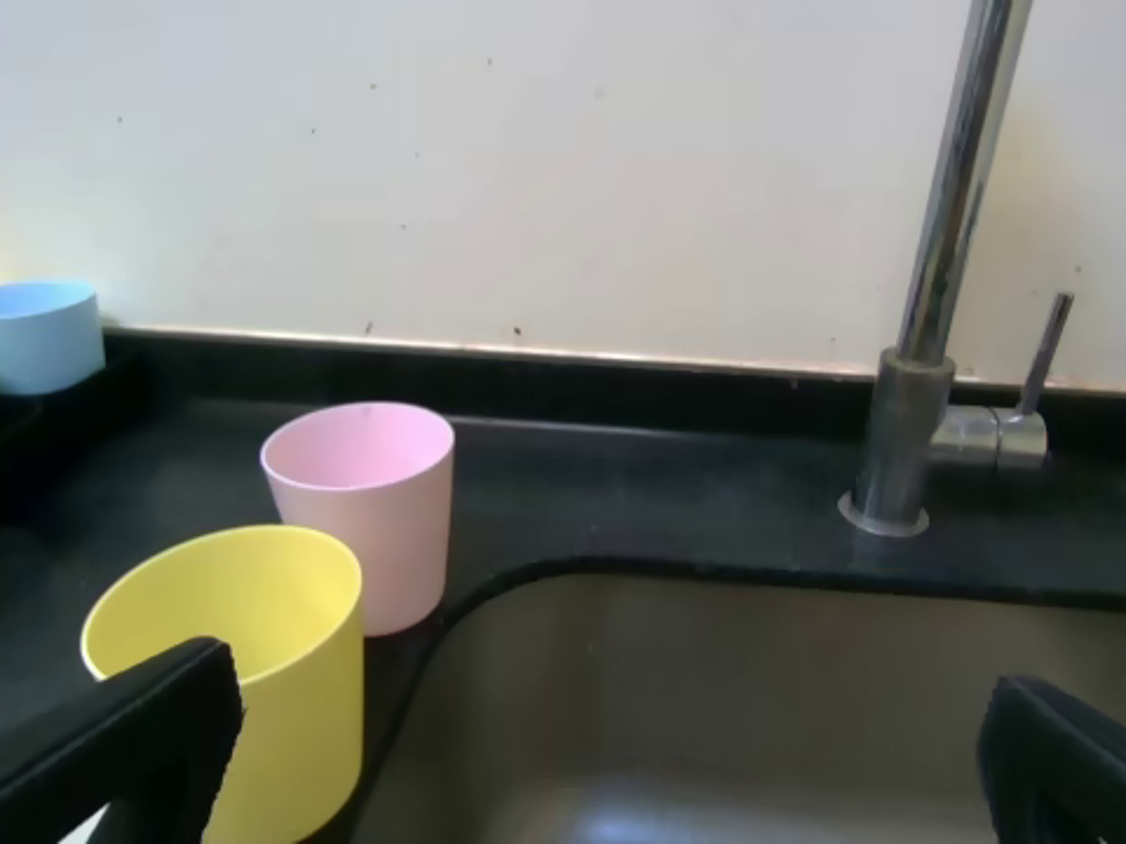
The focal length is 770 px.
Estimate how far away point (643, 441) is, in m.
0.499
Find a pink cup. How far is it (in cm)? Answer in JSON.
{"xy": [360, 458], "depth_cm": 34.2}
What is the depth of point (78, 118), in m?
0.463
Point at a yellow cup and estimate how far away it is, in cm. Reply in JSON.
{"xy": [254, 587], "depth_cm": 26.1}
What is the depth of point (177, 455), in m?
0.467
